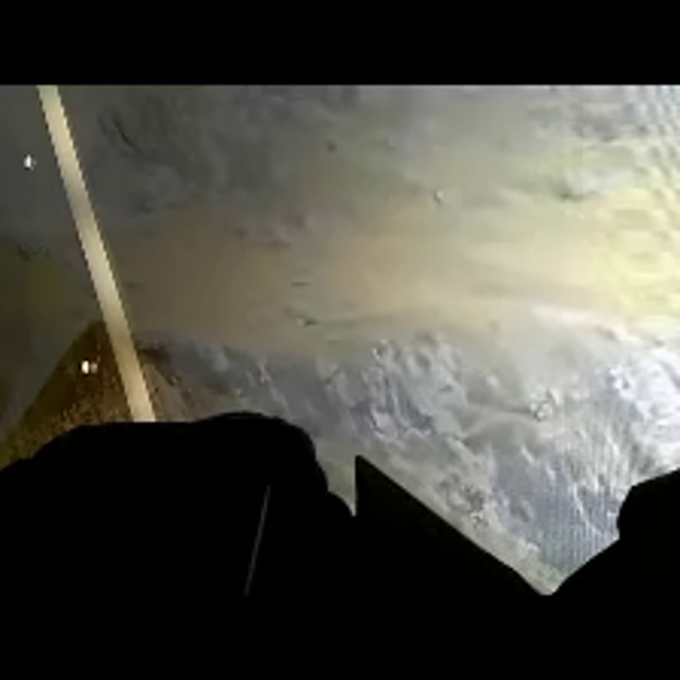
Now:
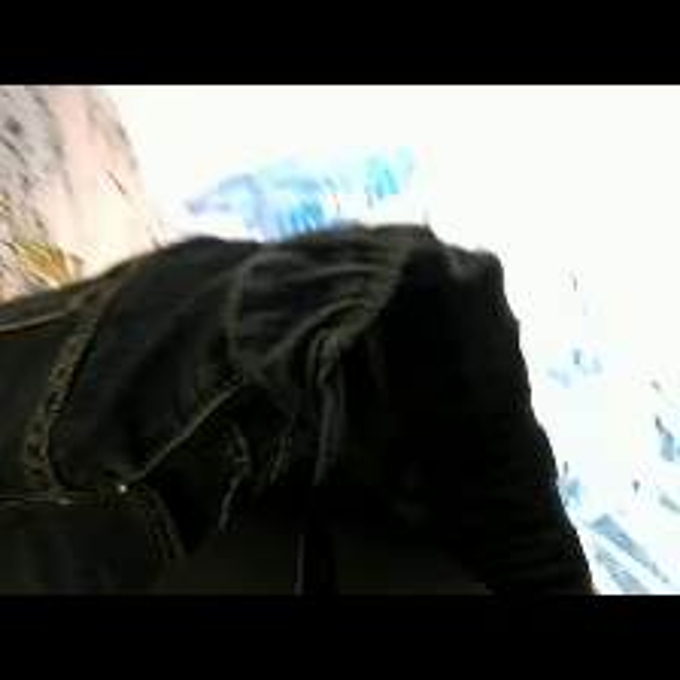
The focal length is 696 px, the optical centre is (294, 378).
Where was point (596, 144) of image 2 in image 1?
out of view
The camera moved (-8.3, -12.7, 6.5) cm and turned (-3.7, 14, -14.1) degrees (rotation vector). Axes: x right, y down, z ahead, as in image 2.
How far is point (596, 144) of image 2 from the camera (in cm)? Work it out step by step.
In image 1: out of view, so can't triangulate
Estimated depth ≈ 18.8 cm
